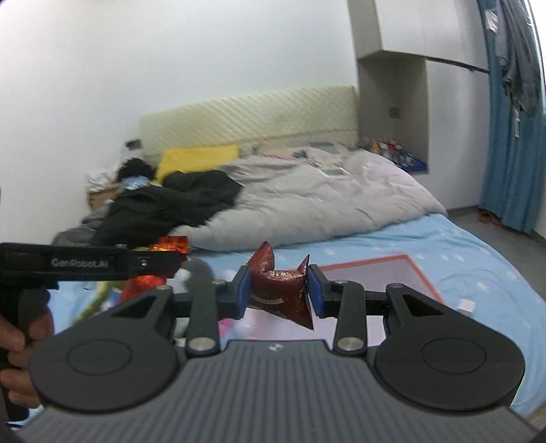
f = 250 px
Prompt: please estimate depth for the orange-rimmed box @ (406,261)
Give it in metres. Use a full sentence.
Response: Looking through the camera, the orange-rimmed box @ (406,261) is about 0.47 m away.

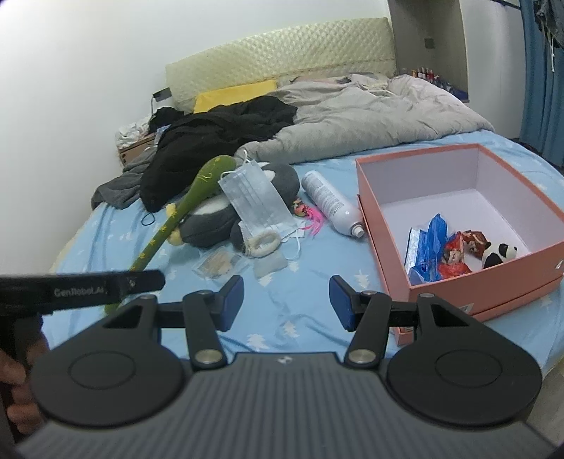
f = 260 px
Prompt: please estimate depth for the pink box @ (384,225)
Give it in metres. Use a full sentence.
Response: Looking through the camera, the pink box @ (384,225) is about 0.32 m away.

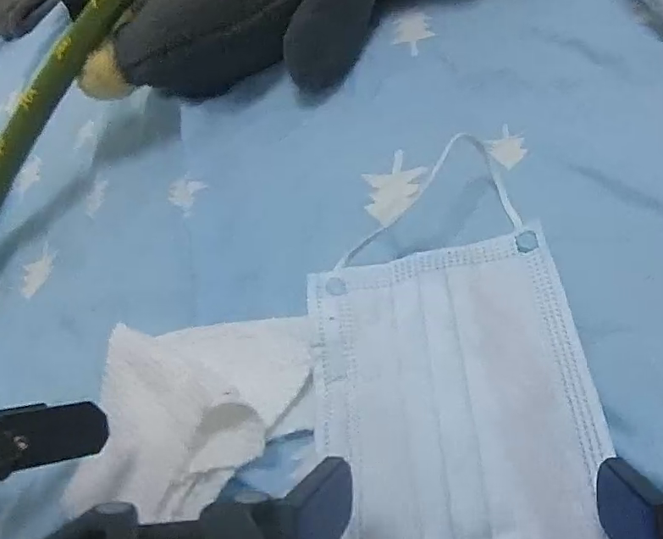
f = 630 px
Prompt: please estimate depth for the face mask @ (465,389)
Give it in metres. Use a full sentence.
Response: Looking through the camera, the face mask @ (465,389) is about 0.21 m away.

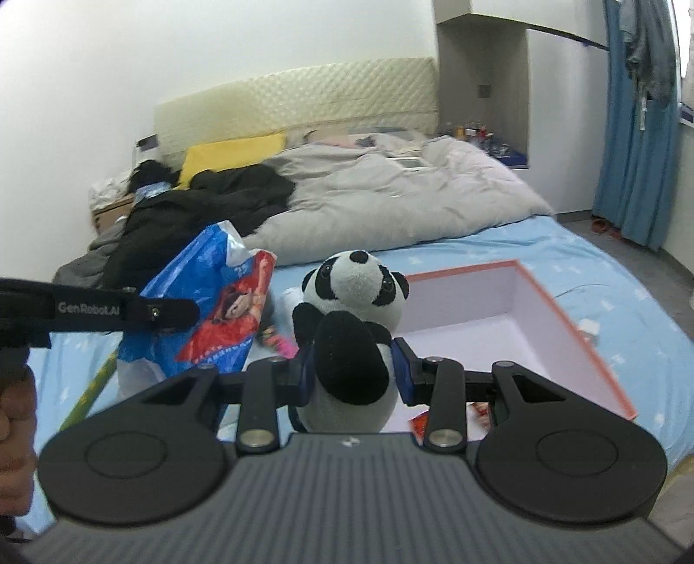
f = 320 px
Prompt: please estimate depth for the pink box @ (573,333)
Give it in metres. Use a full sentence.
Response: Looking through the camera, the pink box @ (573,333) is about 0.34 m away.

